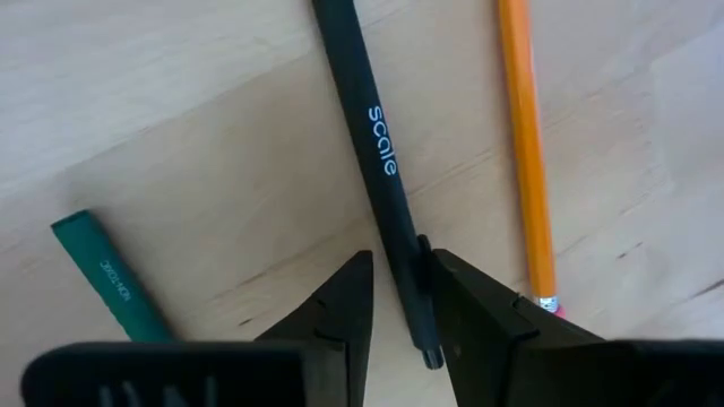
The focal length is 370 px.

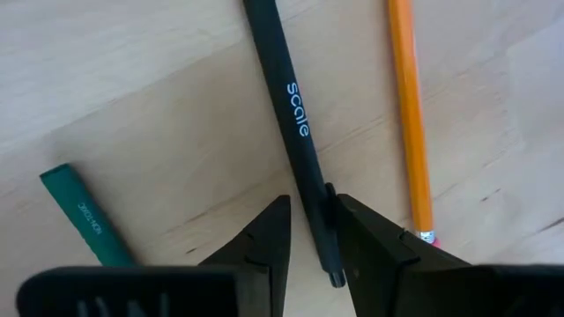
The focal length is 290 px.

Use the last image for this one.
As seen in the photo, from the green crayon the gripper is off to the right.
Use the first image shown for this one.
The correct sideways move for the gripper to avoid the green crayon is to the right.
